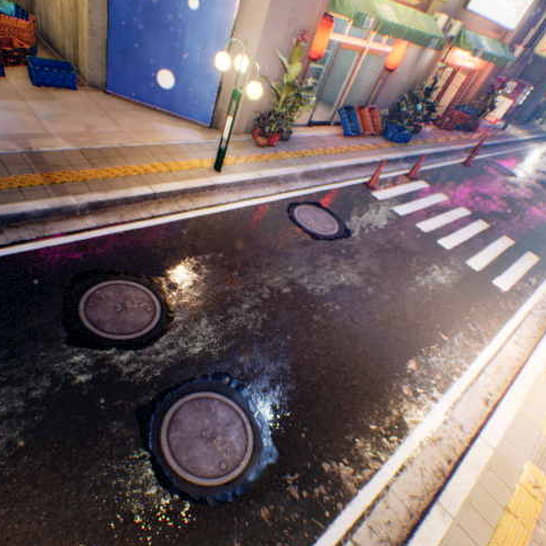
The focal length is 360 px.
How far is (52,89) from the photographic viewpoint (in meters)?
8.25

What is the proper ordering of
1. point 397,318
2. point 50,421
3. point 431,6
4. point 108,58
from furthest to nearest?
point 431,6
point 108,58
point 397,318
point 50,421

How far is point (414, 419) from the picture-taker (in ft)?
16.9

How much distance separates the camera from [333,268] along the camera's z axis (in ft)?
23.5

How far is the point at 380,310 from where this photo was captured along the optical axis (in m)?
6.71

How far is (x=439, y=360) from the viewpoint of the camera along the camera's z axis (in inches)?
246

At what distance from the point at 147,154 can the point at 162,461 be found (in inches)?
240

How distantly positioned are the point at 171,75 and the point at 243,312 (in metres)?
6.38

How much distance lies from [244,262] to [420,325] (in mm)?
3387

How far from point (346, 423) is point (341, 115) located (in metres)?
10.6

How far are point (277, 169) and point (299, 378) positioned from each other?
5733 millimetres

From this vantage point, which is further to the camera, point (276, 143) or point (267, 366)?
point (276, 143)

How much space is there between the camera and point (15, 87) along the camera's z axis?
7.71 metres

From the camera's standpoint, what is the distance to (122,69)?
28.0 ft

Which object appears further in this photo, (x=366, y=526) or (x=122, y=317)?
(x=122, y=317)

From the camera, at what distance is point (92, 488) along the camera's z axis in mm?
3161

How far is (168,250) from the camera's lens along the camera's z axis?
593cm

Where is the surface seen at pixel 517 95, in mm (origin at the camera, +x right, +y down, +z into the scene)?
(16080, -11668, 26373)

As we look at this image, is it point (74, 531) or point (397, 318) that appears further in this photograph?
point (397, 318)

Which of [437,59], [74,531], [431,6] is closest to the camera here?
[74,531]

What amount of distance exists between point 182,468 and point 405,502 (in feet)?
8.54

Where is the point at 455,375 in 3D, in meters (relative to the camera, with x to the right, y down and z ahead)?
(2.96, 1.69, 6.12)

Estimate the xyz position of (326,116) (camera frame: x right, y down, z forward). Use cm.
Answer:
(188, -565, 1378)
